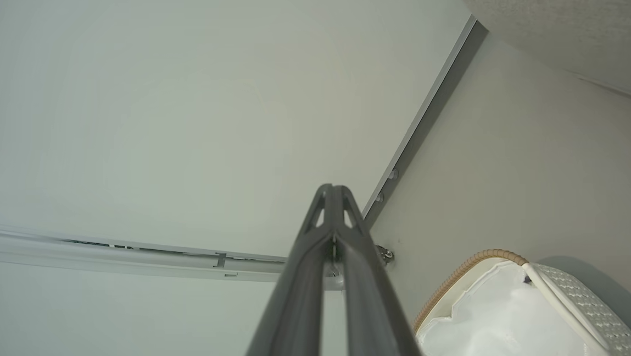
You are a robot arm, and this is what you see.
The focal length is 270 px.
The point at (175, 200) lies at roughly 73.9 cm from the camera.
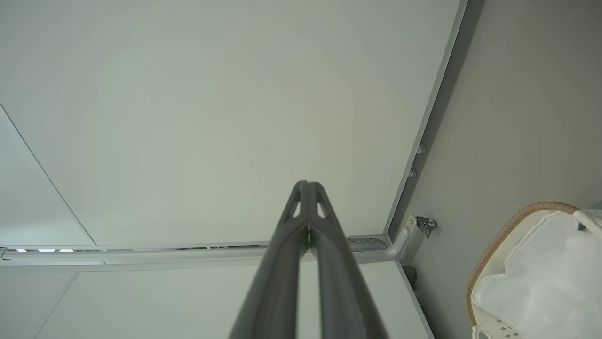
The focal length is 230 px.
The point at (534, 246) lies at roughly 34.8 cm from the camera.
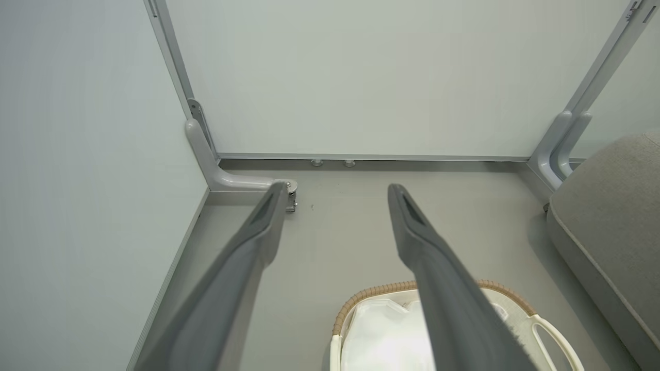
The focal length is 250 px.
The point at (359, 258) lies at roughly 56.1 cm from the camera.
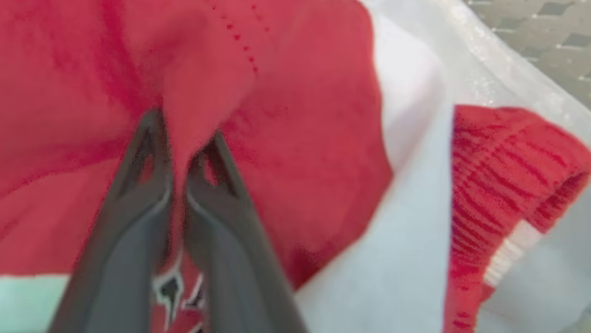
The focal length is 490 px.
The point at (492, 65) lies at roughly 17.6 cm from the camera.
